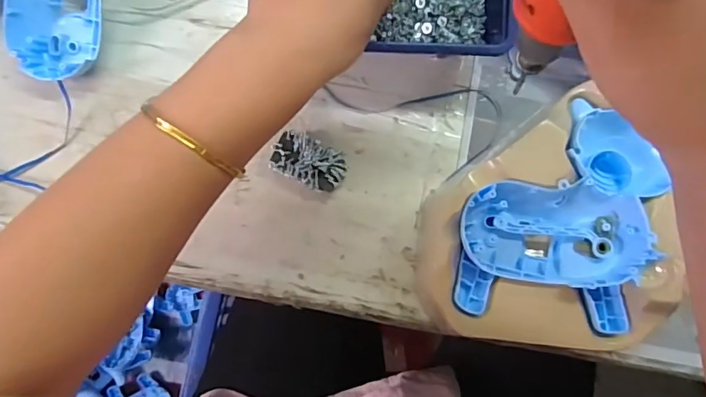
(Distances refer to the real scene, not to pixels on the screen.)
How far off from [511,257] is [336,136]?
15.1 centimetres

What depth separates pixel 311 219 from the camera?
14.50 inches

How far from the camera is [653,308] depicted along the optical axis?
31.3 centimetres

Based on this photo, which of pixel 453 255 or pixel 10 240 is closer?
pixel 10 240

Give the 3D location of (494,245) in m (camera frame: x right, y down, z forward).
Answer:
(0.095, 0.032, 0.336)

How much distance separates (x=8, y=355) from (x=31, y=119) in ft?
0.728

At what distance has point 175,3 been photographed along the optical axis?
0.378 meters

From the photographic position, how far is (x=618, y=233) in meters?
0.340

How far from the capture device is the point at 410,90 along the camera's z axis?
1.248ft

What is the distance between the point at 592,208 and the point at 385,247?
0.145 m

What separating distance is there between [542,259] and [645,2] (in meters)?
0.235

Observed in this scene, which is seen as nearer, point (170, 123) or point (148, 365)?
point (170, 123)

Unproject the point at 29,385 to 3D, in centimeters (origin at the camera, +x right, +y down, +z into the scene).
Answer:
(-14.2, 8.2, 22.0)

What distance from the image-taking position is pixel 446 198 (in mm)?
370

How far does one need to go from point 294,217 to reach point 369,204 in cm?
5.6

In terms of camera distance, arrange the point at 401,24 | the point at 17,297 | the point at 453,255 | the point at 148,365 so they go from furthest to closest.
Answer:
1. the point at 148,365
2. the point at 401,24
3. the point at 453,255
4. the point at 17,297

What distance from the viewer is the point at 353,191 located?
37.2cm

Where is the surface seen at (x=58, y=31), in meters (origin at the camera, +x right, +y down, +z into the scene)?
(-0.214, -0.122, 0.365)

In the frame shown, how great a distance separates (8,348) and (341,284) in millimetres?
205

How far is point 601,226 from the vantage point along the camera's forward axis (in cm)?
33.5

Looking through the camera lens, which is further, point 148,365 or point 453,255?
point 148,365

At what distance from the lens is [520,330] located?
1.078 feet

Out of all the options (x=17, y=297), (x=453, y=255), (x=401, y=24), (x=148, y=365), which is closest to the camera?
(x=17, y=297)
